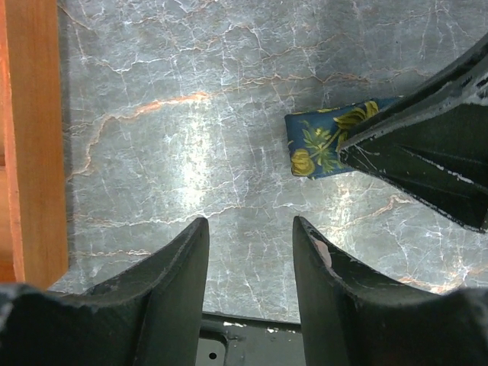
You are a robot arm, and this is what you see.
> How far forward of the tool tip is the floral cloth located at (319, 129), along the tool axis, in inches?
Approx. 2.7 inches.
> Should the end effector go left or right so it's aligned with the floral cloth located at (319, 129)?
Hmm, right.
